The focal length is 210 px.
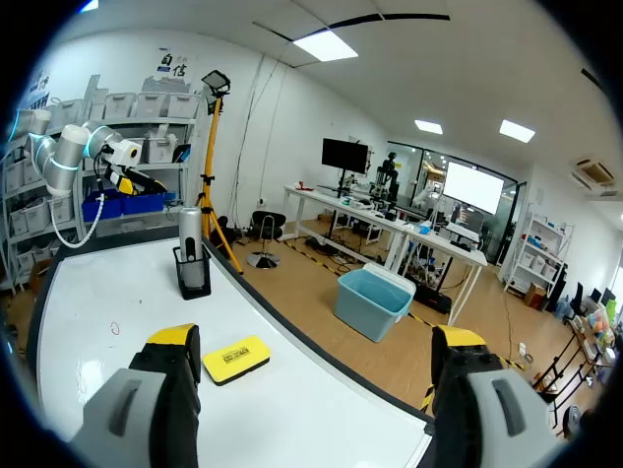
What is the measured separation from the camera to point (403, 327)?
1517 millimetres

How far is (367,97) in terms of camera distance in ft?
10.631

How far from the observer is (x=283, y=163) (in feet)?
10.141

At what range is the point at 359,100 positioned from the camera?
11.671 ft

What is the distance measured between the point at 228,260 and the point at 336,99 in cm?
344.4

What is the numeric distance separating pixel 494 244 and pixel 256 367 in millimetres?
6181

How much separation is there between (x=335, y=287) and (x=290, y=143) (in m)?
2.288

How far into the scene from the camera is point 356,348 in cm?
127.2

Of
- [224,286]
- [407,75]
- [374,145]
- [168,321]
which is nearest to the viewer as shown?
[168,321]

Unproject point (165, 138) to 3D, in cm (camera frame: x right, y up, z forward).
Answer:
(-123.2, 81.3, 129.5)

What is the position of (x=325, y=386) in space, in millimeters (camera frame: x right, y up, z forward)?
(21, -244, 267)

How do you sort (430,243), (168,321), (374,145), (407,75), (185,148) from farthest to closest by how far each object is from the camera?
1. (374,145)
2. (407,75)
3. (185,148)
4. (430,243)
5. (168,321)

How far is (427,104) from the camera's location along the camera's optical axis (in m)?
2.711

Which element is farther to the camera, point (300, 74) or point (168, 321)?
point (300, 74)

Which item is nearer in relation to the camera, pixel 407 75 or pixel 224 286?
pixel 224 286

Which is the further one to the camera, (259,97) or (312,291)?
(259,97)

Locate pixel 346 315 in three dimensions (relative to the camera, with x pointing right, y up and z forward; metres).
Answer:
(0.269, -0.623, 1.483)

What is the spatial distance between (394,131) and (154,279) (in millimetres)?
6123

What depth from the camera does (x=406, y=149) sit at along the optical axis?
5099mm

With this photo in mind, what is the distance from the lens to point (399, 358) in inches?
46.88

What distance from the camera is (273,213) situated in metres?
1.840

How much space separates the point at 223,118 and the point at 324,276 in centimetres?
225.4

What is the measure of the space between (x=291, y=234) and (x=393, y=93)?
296.5 centimetres
